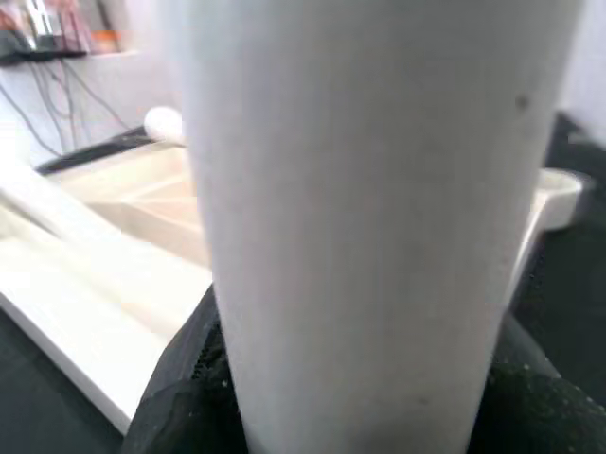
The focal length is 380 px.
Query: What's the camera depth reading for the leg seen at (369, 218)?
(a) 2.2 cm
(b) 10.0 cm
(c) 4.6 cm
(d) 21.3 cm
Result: (c) 4.6 cm
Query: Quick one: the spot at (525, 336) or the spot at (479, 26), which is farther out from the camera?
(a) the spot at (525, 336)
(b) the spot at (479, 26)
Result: (a) the spot at (525, 336)
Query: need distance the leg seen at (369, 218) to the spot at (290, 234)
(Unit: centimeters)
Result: 1.0 cm
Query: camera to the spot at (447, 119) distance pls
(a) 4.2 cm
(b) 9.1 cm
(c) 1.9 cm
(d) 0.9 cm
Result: (a) 4.2 cm
